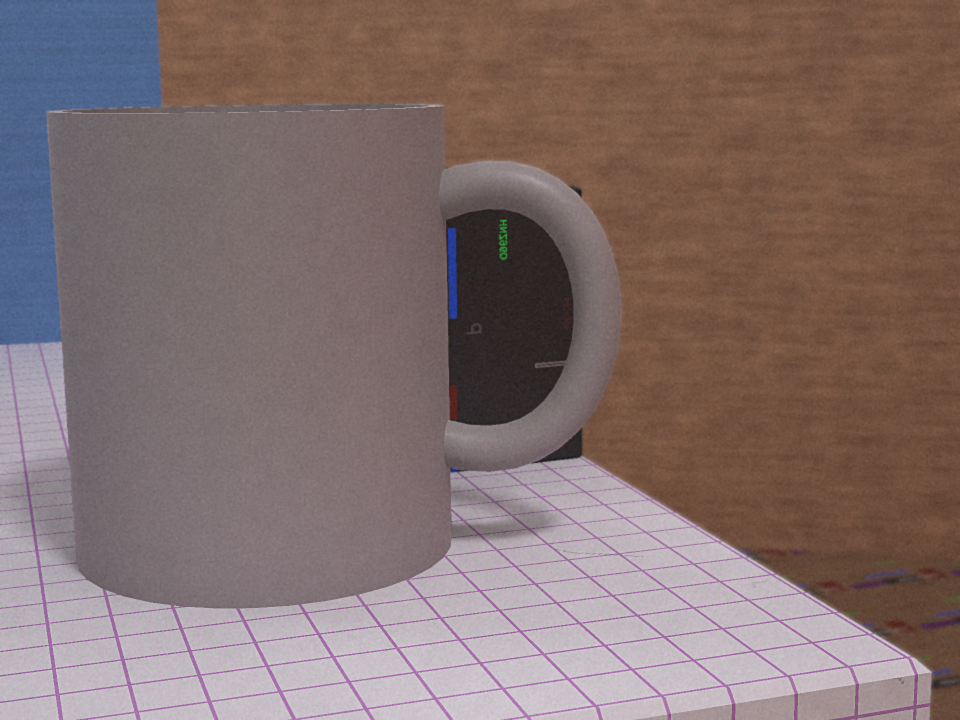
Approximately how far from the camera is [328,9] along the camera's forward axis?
318.3 cm

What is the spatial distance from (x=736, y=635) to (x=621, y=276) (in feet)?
9.524

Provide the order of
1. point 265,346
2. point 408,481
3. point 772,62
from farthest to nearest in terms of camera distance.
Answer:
point 772,62, point 408,481, point 265,346

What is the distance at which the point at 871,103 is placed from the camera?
9.779 ft

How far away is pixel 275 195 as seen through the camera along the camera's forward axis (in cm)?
27.4

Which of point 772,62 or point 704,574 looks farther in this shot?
point 772,62

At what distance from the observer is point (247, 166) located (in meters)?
0.272

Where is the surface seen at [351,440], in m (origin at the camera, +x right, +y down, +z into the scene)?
(-0.025, 0.016, 0.288)

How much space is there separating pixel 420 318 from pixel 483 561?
5.4 centimetres

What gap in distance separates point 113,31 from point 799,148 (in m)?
2.598

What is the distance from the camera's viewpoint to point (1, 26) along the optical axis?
0.560m

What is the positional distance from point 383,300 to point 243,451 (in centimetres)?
3.9

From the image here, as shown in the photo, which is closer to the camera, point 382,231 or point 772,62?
point 382,231

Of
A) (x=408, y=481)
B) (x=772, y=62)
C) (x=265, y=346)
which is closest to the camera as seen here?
(x=265, y=346)

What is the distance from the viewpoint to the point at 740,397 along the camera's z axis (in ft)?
10.324

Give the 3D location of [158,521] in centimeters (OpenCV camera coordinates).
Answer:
(-6.2, 3.1, 28.8)

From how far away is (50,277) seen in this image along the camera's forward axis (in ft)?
1.904

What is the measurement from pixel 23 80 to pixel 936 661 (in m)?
2.317

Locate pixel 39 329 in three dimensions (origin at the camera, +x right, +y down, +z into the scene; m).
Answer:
(-0.172, -0.012, 0.583)

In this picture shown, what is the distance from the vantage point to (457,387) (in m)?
0.380

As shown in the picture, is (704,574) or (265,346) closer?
(265,346)

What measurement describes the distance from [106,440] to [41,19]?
1.054 ft

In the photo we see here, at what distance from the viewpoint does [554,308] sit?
386 mm
